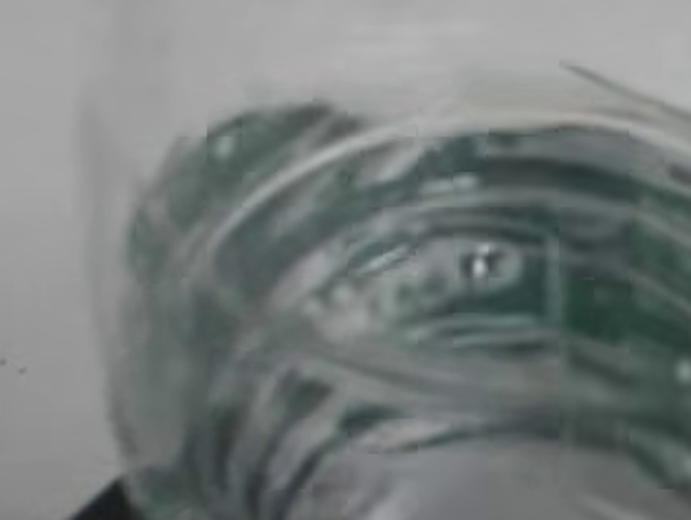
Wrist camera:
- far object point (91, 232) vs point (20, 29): point (20, 29)
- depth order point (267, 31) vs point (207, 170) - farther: point (267, 31)
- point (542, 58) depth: 27.2 cm
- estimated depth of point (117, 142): 25.0 cm
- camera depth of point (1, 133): 24.9 cm
